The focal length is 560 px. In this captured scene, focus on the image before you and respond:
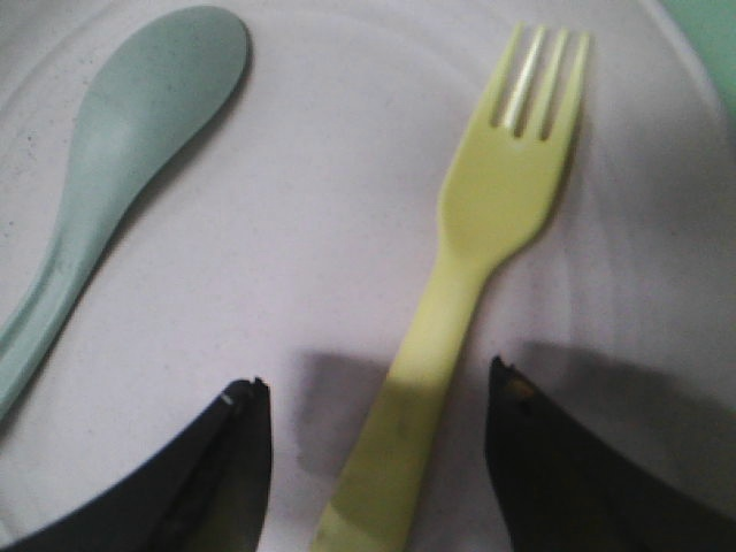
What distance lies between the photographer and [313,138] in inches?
5.84

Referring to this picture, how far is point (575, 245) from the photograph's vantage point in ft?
0.437

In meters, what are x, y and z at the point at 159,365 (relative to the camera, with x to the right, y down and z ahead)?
(-0.054, 0.027, 0.151)

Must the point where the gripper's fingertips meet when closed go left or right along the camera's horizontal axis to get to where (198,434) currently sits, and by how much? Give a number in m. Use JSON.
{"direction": "left", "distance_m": 0.029}

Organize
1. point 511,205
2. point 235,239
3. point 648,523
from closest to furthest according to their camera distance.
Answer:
1. point 648,523
2. point 511,205
3. point 235,239

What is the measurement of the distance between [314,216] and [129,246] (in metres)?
0.053

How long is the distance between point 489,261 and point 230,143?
0.076 metres

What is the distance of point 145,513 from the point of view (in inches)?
2.72

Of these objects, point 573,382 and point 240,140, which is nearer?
point 573,382

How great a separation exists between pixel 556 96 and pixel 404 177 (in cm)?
4.0

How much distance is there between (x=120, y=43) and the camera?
0.528 ft

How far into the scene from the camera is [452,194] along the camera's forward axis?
13.3cm

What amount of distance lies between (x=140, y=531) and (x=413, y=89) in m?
0.115

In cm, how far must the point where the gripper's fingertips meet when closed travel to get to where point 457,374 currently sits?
2.8

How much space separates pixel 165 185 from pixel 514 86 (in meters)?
0.095

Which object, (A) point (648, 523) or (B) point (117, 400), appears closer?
(A) point (648, 523)

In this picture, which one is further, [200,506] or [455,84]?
[455,84]

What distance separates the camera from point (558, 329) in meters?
0.132

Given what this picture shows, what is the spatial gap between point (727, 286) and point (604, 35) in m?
0.064

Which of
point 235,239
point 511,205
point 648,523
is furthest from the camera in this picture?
point 235,239

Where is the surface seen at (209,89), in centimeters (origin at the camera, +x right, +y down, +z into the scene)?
(-4.0, -4.5, 14.6)

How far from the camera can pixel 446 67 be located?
0.142 meters

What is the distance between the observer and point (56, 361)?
0.157 m

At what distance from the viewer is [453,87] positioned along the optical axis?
0.466ft

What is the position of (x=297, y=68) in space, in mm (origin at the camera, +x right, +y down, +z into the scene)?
(-18, -51, 151)

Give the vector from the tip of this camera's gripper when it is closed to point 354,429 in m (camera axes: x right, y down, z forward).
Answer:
(-0.005, 0.009, 0.022)

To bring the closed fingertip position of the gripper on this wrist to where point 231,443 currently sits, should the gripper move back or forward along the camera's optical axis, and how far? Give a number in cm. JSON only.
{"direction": "back", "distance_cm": 2.6}
